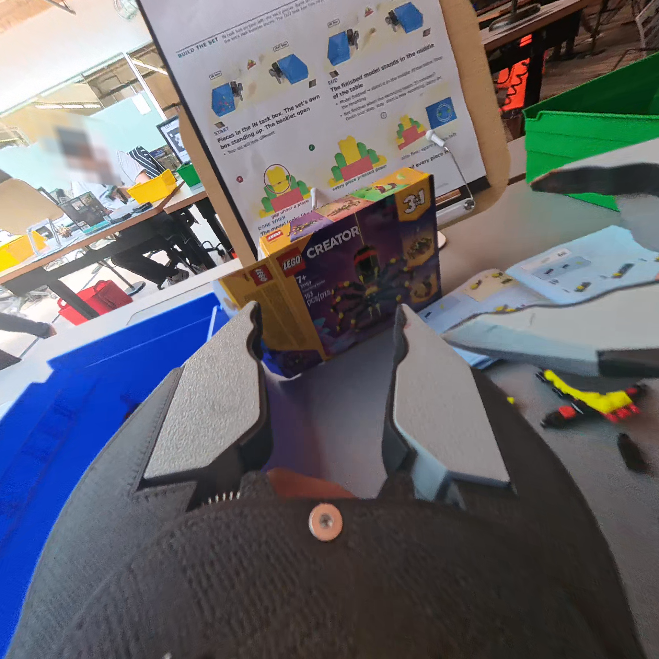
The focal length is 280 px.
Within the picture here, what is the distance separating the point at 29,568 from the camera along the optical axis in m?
0.22

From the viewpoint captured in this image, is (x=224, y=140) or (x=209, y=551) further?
(x=224, y=140)

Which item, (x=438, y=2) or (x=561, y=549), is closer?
(x=561, y=549)

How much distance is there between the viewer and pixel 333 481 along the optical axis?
22.5 centimetres

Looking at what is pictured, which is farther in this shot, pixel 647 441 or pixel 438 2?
pixel 438 2

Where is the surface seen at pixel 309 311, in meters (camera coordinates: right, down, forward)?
(-0.020, -0.017, 0.267)

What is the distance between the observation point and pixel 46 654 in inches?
1.54

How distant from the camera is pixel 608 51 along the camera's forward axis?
3107 millimetres

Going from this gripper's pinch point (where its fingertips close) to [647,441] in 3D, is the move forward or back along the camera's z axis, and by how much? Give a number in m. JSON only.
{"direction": "forward", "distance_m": 0.025}

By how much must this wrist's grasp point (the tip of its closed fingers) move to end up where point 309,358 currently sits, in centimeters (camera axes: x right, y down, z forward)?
(-2.2, 4.6, 15.1)

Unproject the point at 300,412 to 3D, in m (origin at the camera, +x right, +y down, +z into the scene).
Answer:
(-0.029, 0.083, 0.278)

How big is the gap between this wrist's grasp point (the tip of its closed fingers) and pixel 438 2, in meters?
0.37

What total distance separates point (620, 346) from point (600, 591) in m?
0.08

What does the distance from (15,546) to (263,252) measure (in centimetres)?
31.2

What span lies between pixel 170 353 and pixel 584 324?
0.36 metres

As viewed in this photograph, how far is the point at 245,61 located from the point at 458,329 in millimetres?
346

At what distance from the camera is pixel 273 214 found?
0.32 metres

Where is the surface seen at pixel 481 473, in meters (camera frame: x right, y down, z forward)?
(0.034, 0.032, 0.061)

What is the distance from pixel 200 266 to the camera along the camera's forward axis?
2227mm

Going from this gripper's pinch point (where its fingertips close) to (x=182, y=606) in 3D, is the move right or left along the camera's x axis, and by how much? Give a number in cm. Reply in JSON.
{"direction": "left", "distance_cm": 2.1}

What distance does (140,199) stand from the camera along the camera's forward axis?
63.91 inches

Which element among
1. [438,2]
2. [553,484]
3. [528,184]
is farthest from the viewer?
[528,184]

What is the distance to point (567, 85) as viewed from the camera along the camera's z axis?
2.90 meters

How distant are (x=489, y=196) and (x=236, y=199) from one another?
298mm

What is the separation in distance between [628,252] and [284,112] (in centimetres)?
38.7

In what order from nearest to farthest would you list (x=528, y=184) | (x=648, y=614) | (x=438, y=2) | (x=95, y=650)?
(x=95, y=650) < (x=648, y=614) < (x=438, y=2) < (x=528, y=184)

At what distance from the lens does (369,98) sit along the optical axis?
301mm
